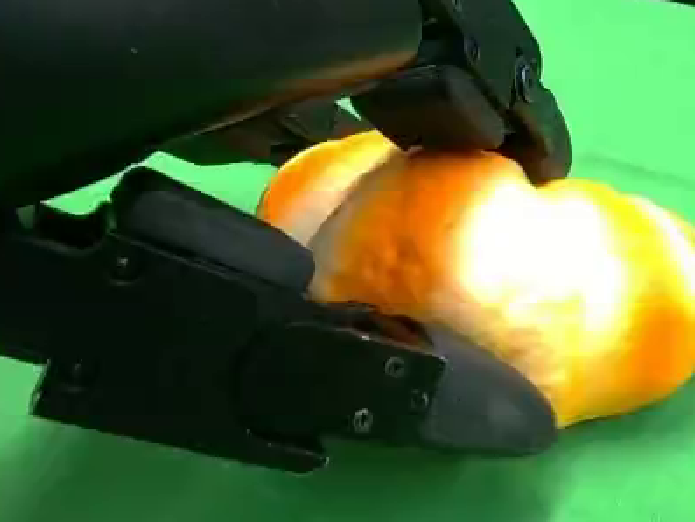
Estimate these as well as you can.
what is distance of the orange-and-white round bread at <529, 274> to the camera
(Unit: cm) 12.4 centimetres
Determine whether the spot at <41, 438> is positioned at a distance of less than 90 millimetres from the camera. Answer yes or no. No
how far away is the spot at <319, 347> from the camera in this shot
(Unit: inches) 3.7 inches
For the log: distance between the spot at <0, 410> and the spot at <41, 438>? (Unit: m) 0.015 metres
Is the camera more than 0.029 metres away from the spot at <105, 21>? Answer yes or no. Yes
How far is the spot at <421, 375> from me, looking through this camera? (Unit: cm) 9.9 centimetres
